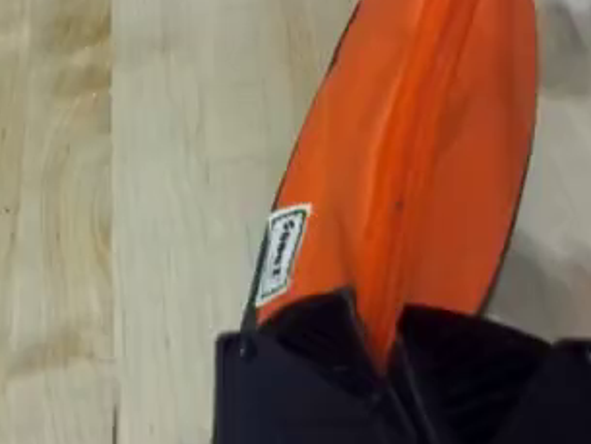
Q1. Say whether point (31,148) is located less than 50 centimetres from the camera that shot this.
A1. Yes

Q2. Is point (250,82) at a shallower depth than point (551,301)?
A2. No

Q3. Tell me whether point (132,287) is closer to the camera than point (235,49).
A3. Yes

Q4. What's the camera's distance to point (84,268)?
A4. Measured from the camera, point (84,268) is 30.5 centimetres away.

Q5. Distance from point (84,268) to point (88,177)?
A5. Point (88,177) and point (84,268) sit about 4.9 centimetres from each other.

Q6. I need to know if point (88,177) is closer than 20 centimetres to the camera.
A6. No

Q7. How much is the distance from point (132,287) to point (551,301)?
A7. Point (551,301) lies at a distance from point (132,287) of about 16.9 centimetres.

Q8. how far apart point (31,148) and point (250,82)
A8. The distance of point (31,148) from point (250,82) is about 11.4 centimetres.

